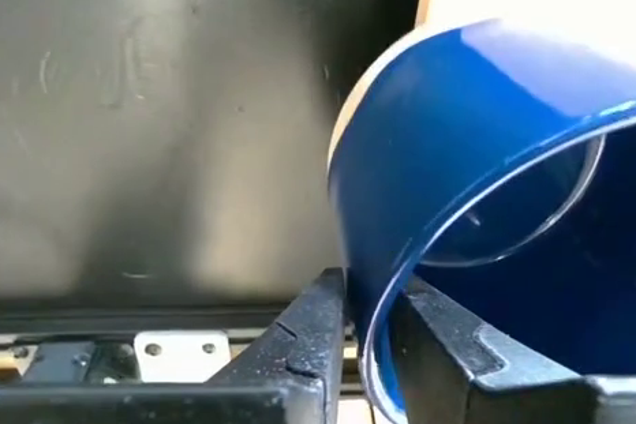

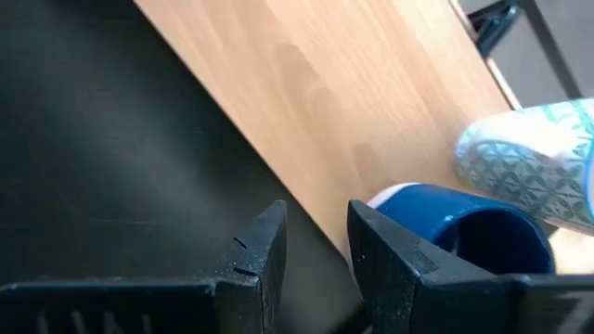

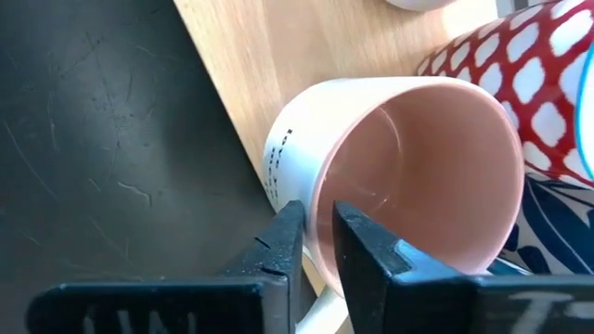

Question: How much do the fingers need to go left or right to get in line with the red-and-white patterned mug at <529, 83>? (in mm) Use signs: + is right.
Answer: 79

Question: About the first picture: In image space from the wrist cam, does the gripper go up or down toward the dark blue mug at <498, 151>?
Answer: up

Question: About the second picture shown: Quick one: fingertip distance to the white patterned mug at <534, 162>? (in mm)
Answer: 147

